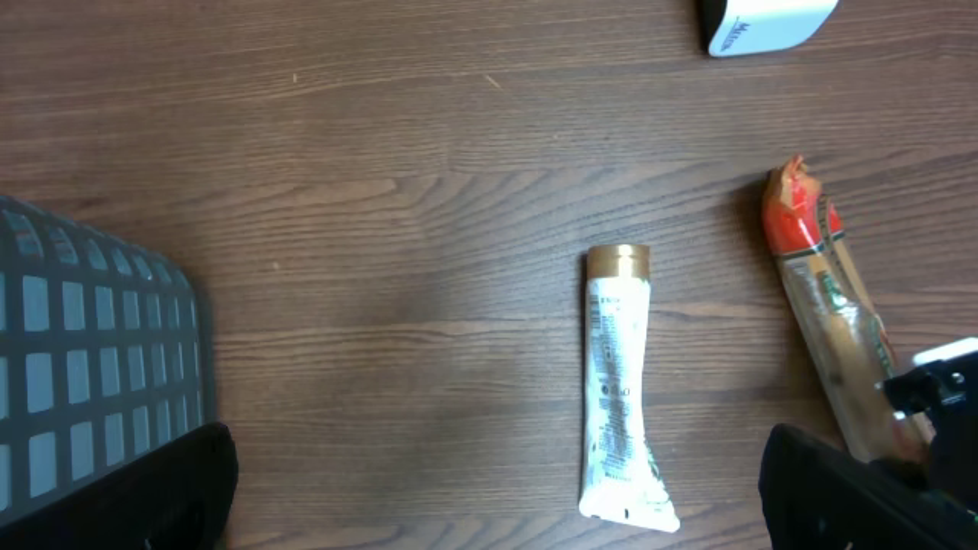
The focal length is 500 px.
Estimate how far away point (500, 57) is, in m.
0.434
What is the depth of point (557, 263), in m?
0.417
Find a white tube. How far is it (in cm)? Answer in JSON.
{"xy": [622, 489], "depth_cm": 36.3}
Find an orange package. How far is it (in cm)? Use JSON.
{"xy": [836, 315], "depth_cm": 35.8}
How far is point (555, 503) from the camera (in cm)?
40.0
